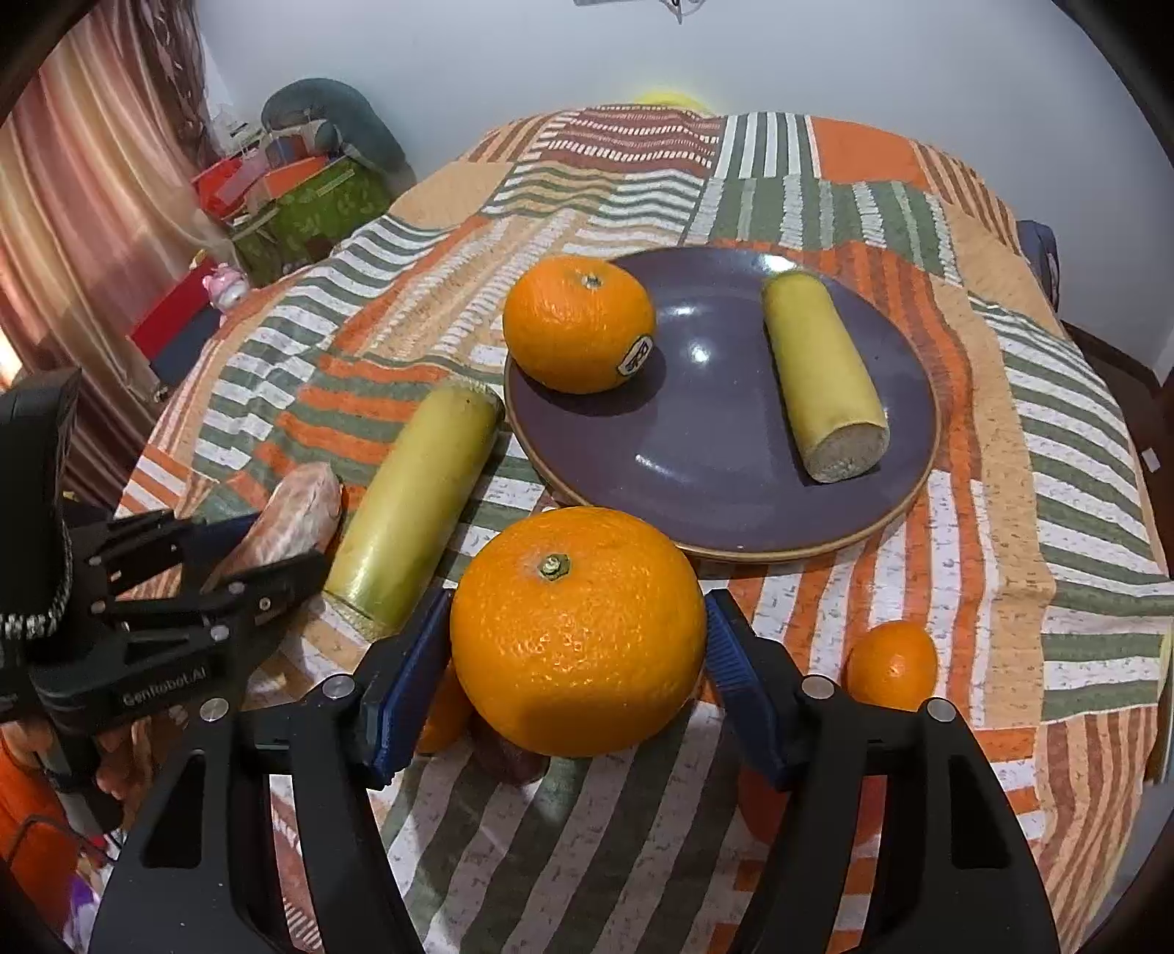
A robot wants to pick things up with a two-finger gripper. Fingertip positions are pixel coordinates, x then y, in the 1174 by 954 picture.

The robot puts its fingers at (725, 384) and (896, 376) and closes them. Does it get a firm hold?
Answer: Yes

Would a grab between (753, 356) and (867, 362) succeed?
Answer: Yes

